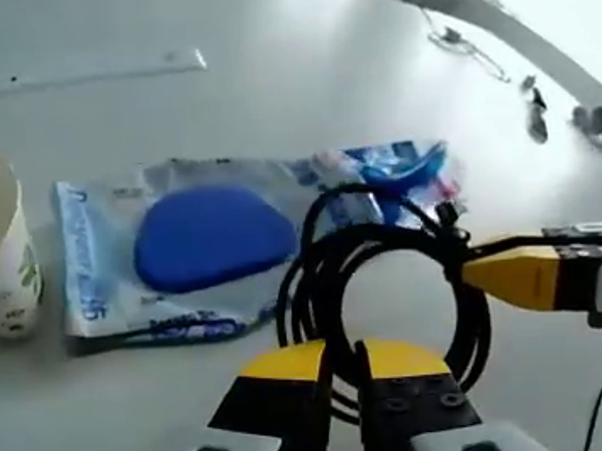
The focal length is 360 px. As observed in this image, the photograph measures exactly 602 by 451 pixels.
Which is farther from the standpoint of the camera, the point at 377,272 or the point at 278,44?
the point at 278,44

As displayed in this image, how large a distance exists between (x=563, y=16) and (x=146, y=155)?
2.393 meters

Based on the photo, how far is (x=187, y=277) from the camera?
0.684 feet

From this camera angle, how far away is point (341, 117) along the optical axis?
398 millimetres

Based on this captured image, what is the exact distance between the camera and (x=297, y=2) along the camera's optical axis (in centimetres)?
68.7

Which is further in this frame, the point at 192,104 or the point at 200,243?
the point at 192,104

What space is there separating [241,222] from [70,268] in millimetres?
119

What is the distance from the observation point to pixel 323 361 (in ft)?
0.334

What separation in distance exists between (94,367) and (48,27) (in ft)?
1.564

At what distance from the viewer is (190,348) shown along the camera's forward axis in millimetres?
192

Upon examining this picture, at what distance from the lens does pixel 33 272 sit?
0.149 m

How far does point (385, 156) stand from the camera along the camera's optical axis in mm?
359

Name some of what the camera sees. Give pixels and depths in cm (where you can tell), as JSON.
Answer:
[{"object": "coiled cable", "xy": [377, 282]}, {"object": "table", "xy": [265, 26], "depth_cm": 53.1}]

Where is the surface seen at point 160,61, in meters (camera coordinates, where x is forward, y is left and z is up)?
(0.373, 0.172, 0.189)

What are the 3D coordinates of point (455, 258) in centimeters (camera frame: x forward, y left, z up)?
(16.5, -7.5, -1.7)

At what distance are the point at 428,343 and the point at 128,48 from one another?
1.494 feet

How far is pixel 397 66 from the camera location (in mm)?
578

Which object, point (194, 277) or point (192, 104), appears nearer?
point (194, 277)
